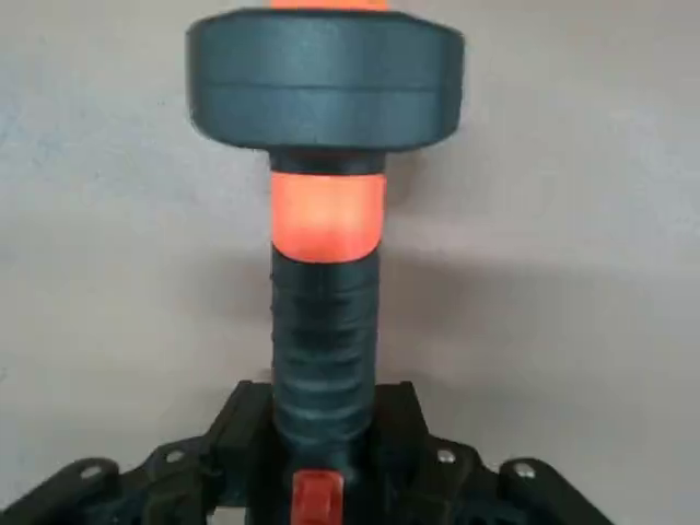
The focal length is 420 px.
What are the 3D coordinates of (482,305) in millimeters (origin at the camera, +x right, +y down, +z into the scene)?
(56, 17, 182)

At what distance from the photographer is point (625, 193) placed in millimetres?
176

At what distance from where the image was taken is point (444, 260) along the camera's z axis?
0.18m

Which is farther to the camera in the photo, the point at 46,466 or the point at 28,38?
the point at 46,466

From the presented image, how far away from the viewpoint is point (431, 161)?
0.18 metres

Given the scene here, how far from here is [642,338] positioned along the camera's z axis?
7.19 inches

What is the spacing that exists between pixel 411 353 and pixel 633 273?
0.10m

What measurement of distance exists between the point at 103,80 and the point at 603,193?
0.21 meters

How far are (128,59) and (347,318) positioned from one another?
0.15 meters

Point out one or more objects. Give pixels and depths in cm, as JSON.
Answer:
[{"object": "barcode scanner", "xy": [325, 231], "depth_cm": 9.2}]

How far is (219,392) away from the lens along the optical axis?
0.19m

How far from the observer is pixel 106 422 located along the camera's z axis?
0.19 m

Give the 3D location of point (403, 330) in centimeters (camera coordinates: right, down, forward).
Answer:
(2.2, 2.8, 18.4)

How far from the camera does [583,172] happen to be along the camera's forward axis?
175 millimetres

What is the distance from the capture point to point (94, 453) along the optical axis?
19.3 cm

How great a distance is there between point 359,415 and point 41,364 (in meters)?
0.16
